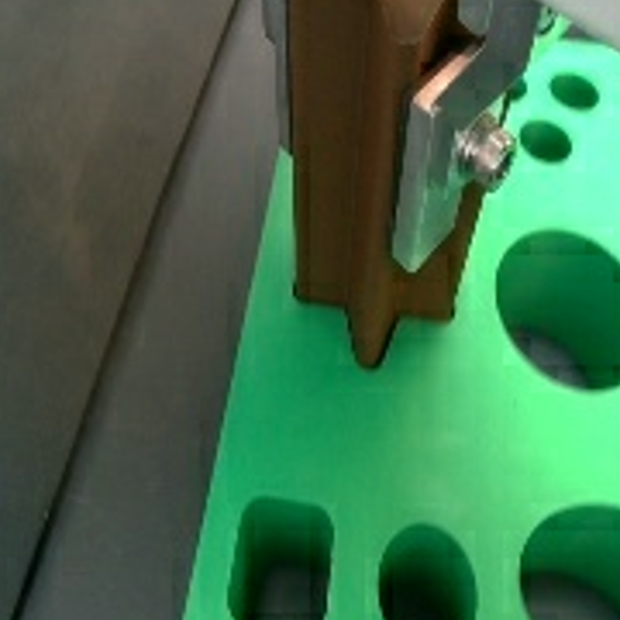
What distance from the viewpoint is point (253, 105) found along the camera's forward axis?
0.314 meters

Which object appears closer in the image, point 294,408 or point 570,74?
point 294,408

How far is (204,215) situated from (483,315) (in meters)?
0.151

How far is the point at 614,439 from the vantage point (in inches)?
6.42

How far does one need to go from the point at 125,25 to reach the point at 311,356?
186mm

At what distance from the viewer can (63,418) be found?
218 mm

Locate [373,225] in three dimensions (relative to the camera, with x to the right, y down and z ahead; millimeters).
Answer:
(18, -18, 148)

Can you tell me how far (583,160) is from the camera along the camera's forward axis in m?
0.216

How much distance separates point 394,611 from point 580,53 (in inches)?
8.03

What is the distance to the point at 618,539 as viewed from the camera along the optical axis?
0.165 meters

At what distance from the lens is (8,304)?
0.693ft

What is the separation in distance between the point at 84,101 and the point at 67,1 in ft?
0.128

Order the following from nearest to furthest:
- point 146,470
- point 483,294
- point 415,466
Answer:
point 415,466 < point 483,294 < point 146,470

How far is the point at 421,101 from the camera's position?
0.115m

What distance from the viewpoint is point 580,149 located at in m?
0.218

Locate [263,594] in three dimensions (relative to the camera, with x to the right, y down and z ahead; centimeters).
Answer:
(-1.6, 7.5, 19.4)

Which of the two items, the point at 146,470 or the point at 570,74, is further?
the point at 570,74

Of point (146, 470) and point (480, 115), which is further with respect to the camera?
point (146, 470)

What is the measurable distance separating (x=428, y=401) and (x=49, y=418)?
146 mm

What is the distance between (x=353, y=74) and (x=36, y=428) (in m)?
0.159

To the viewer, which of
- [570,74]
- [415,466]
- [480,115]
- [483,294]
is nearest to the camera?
[480,115]

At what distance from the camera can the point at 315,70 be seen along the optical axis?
0.134m

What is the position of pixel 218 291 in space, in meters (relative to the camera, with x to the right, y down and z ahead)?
(-0.043, -0.007, 0.256)
